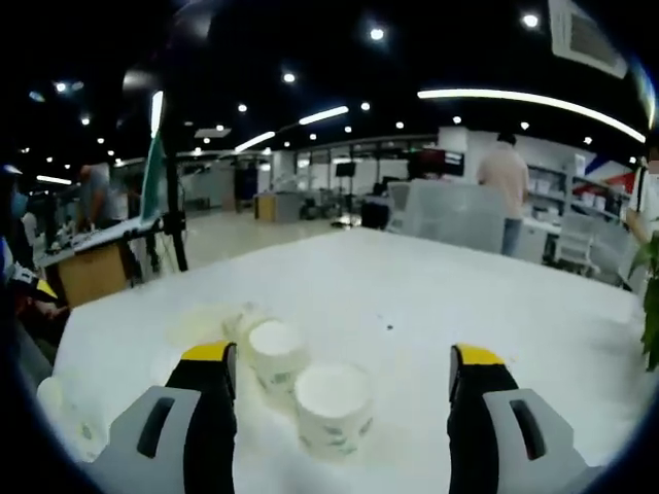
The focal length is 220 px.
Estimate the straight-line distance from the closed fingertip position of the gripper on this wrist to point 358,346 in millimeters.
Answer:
170

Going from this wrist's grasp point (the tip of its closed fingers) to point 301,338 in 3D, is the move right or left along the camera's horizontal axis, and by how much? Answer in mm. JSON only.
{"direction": "left", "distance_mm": 45}

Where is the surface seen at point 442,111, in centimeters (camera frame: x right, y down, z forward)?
(219.0, -297.7, 361.0)

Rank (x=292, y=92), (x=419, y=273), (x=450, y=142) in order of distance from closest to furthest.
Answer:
(x=419, y=273), (x=292, y=92), (x=450, y=142)

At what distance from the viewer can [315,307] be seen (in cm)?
37.7

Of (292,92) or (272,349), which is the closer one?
(272,349)

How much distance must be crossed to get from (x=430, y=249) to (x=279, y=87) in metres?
3.814

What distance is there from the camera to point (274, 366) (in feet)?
0.511

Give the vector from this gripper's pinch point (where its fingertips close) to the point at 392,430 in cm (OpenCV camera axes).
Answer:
(3.9, 11.6, 2.3)

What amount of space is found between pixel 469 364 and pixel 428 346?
22.2cm

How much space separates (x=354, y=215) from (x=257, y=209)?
2.444 meters

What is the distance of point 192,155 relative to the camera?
455.8 cm

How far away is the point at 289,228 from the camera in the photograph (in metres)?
4.596

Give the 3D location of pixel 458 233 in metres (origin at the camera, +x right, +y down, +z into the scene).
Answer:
(0.483, -0.071, 0.796)

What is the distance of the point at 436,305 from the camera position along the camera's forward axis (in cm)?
37.6

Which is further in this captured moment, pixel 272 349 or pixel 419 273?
pixel 419 273

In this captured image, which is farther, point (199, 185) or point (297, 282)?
point (199, 185)

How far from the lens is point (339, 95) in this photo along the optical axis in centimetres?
337.6

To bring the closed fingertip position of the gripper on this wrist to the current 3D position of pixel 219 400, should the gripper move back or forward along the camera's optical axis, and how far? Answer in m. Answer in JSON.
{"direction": "back", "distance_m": 0.070}

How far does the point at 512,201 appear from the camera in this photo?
147.9 centimetres

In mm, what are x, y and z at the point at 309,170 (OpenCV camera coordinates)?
(-776, -2047, 5278)

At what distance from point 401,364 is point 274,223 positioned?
5.167 m

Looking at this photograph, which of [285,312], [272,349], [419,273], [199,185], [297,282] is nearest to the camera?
[272,349]

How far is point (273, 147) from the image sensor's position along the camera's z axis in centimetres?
527.2

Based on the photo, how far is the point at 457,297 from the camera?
39.8 cm

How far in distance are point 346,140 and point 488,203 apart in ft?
16.955

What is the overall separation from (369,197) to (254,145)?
3464 mm
